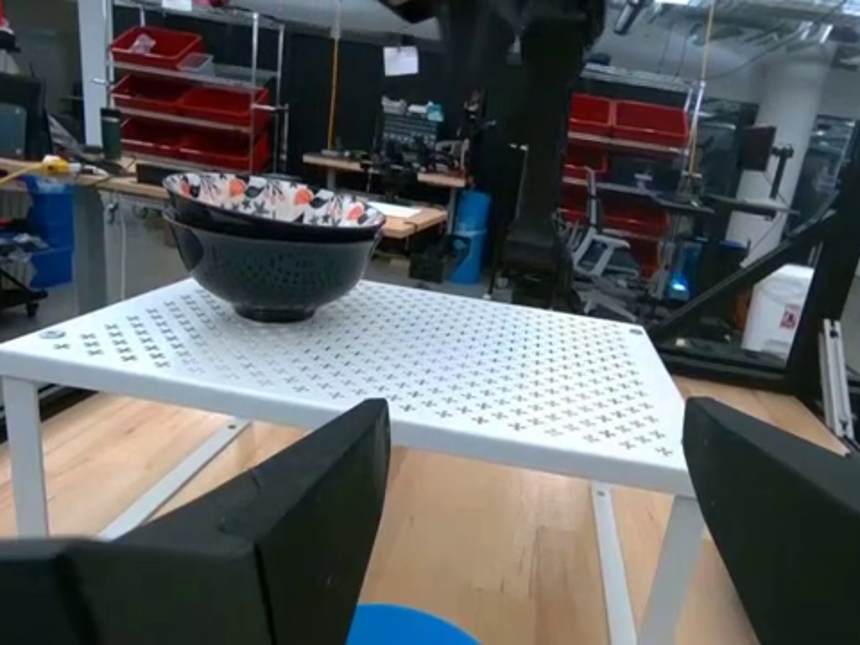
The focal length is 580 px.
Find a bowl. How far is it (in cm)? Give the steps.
Pixel: (276, 276)
Edge pixels: (185, 265), (356, 284)
Size in the image = sqrt((356 - 185)**2 + (284 - 265)**2) = 172 px
Actual size ~ 9.0 cm
Depth = focal length * actual size / size in the image = 580 * 9.0 / 172 = 30.3 cm
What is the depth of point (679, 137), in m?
3.411
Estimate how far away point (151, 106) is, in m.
3.472
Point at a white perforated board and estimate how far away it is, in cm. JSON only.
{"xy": [518, 386], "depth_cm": 29.1}
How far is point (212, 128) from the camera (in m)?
3.514
